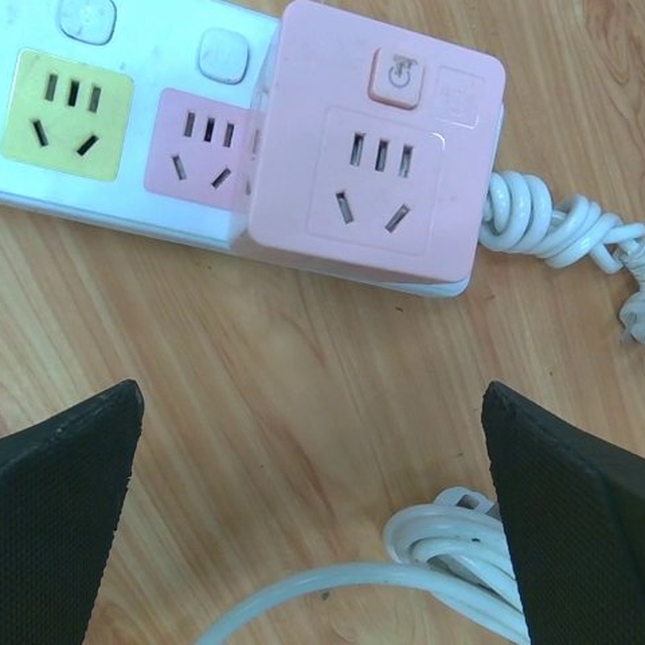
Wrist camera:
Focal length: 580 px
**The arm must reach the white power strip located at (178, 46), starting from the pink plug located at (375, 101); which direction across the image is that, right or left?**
Left

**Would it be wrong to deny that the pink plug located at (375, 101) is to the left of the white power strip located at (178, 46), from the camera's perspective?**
No

